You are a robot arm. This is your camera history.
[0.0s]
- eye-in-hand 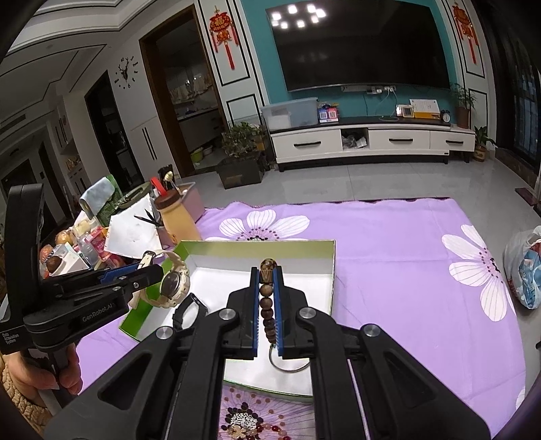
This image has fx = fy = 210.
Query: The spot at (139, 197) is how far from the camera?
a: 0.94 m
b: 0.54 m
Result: b
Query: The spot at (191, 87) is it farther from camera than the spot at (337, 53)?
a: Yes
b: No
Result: a
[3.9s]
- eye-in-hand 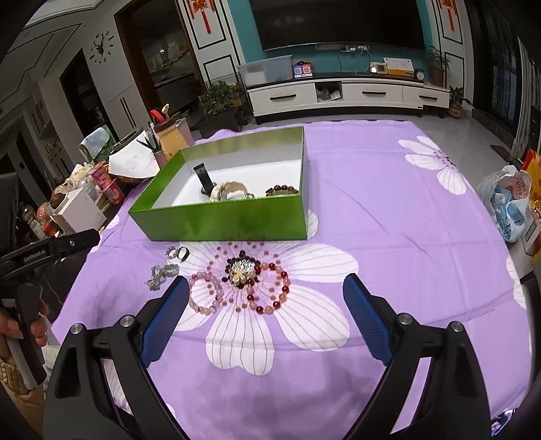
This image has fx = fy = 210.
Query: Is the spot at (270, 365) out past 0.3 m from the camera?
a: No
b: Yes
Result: a
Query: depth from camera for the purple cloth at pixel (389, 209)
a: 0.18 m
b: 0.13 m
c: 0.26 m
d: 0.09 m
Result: c
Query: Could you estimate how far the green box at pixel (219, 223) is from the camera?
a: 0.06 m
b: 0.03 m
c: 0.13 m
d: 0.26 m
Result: d
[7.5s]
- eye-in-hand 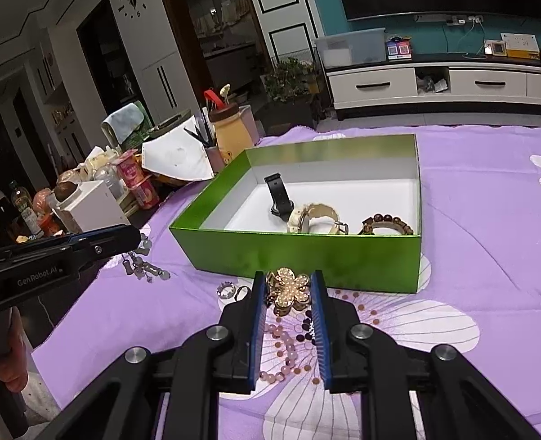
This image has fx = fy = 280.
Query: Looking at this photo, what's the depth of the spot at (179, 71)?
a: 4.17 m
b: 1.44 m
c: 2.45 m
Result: c
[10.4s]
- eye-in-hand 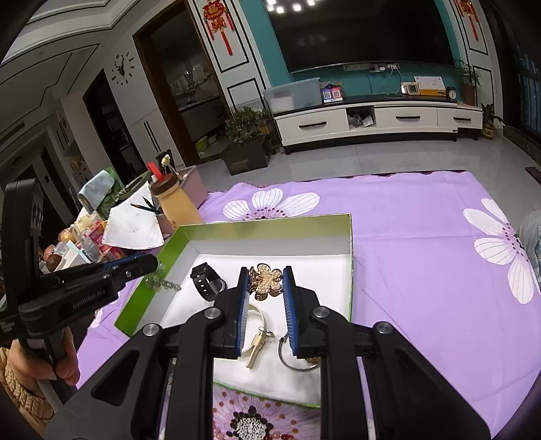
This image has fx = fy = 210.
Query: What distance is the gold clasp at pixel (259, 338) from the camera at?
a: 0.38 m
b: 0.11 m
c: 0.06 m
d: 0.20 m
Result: d
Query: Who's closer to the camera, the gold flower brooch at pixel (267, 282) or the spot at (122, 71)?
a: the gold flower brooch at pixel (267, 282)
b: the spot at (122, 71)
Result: a
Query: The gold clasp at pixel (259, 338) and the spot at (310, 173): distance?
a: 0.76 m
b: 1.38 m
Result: b
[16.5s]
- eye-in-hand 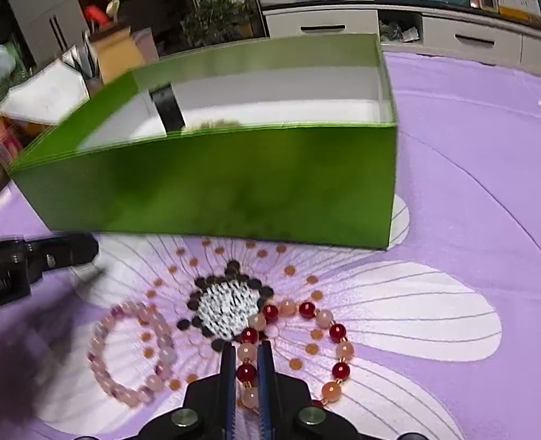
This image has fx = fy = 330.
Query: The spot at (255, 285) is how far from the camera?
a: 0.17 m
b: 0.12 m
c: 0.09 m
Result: a
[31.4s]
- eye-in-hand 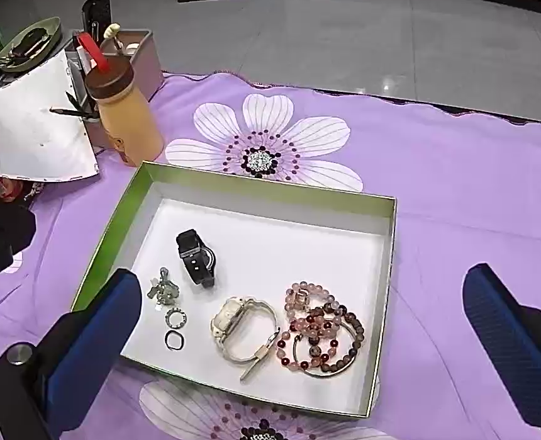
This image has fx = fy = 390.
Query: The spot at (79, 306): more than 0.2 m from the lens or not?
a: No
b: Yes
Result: b
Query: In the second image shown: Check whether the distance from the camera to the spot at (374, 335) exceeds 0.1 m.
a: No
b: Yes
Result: a
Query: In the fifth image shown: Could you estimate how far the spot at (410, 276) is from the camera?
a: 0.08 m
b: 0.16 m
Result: b
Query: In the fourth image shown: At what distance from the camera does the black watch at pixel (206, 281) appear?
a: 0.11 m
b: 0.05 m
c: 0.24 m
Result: c
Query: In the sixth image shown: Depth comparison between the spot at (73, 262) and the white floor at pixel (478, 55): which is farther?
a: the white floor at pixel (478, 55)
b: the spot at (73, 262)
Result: a
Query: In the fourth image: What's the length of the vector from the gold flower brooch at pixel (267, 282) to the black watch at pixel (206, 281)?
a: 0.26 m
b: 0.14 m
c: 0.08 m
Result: b
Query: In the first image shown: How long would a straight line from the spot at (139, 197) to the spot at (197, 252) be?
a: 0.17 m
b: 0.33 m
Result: b
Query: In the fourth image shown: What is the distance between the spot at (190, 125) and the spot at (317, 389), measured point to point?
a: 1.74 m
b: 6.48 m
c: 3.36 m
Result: c
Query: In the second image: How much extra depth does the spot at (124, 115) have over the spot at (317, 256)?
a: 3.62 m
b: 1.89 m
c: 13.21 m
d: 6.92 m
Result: b
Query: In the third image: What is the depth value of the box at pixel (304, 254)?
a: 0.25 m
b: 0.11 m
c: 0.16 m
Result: a
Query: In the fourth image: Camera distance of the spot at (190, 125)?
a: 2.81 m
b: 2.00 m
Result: a
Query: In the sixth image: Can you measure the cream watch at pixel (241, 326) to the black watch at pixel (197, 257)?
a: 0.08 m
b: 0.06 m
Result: a
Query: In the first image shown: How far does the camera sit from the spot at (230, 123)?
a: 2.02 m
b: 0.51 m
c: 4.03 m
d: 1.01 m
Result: a
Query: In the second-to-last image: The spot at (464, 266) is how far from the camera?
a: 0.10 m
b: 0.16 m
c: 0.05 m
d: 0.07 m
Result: b
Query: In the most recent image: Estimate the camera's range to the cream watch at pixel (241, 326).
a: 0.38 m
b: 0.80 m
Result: a
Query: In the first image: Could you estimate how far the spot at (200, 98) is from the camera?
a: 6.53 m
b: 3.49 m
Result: b
